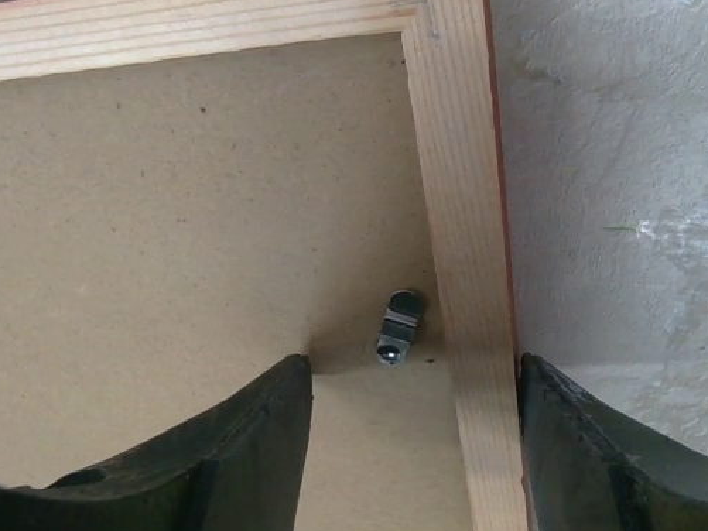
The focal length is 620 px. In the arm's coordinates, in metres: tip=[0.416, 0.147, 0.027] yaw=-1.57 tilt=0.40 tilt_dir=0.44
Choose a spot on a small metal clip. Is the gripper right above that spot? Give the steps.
Small metal clip: at (404, 308)
Going straight down, the gripper lands at: (419, 359)
Gap right in the picture: about -0.003 m
Gap up in the picture: about 0.016 m
Picture right, in the arm's axes = (cos(yaw), sin(yaw)) = (cos(-1.57), sin(-1.57)) = (0.001, -1.000)
Picture up, in the arm's axes = (-sin(yaw), cos(yaw)) = (1.000, 0.001)
Move = gap right * picture right + gap up * picture up = -0.003 * (0.001, -1.000) + 0.016 * (1.000, 0.001) = (0.016, 0.003) m
Target = tip + move = (0.416, 0.147) + (0.016, 0.003) = (0.432, 0.150) m
Distance to move = sqrt(0.016^2 + 0.003^2) = 0.016 m
Lined up (within 0.02 m)? 0.016 < 0.02, so yes
